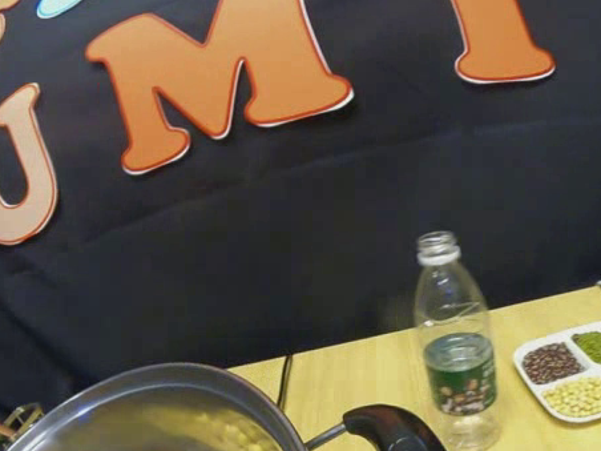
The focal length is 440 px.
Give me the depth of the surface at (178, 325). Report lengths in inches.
26.0 inches.

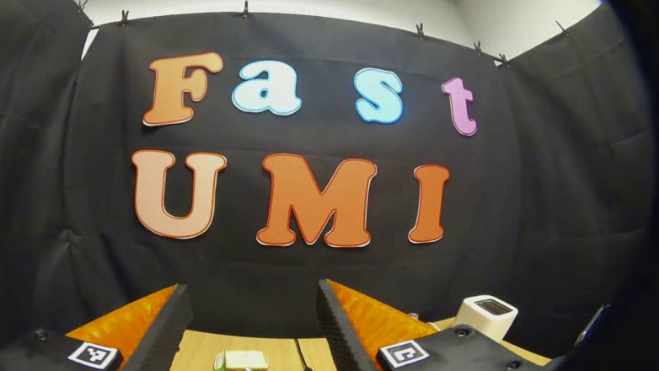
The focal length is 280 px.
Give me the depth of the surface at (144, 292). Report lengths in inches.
24.6 inches.

